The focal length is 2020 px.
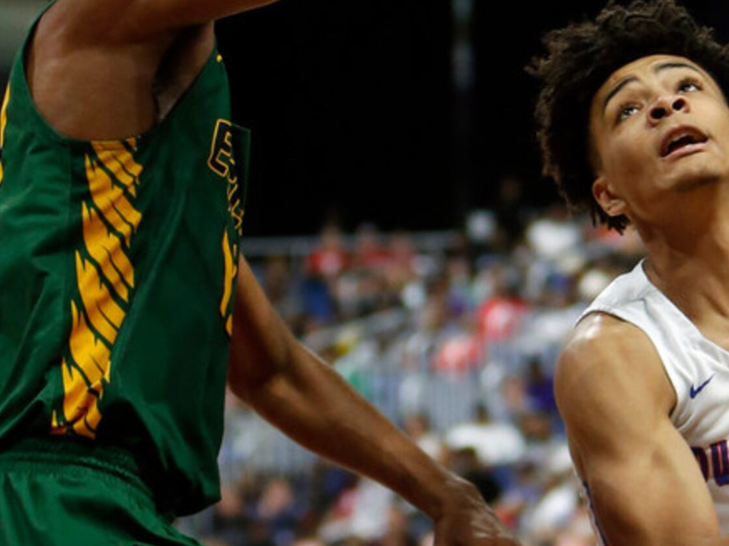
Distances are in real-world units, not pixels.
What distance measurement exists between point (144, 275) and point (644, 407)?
2.68ft

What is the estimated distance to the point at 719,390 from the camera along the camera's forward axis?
128 inches

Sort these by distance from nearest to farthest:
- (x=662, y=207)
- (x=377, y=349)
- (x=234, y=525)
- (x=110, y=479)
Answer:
(x=110, y=479) < (x=662, y=207) < (x=234, y=525) < (x=377, y=349)

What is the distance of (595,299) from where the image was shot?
3.49 meters

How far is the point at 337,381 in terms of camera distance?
3.49m

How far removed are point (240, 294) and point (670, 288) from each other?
0.73m

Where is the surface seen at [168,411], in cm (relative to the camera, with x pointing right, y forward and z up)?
(-28, 289, -20)

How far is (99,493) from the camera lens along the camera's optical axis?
2.80m

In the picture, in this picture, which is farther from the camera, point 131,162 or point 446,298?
point 446,298

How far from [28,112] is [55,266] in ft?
0.79

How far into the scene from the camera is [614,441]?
3.11 meters

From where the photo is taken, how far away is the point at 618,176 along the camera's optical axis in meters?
3.41

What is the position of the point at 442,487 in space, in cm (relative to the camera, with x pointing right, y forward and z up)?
(13, 340, -36)

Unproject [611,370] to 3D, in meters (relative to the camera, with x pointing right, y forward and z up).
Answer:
(0.39, 3.20, -0.16)

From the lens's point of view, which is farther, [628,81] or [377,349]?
[377,349]

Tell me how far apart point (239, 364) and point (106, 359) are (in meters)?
0.60

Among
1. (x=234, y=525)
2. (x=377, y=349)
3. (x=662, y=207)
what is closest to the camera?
(x=662, y=207)

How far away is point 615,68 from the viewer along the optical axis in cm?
353

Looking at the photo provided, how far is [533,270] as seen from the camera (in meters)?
17.5

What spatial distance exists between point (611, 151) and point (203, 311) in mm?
857

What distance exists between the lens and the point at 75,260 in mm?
2878

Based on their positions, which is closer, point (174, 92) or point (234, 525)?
point (174, 92)

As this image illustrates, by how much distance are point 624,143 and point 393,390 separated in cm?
1198
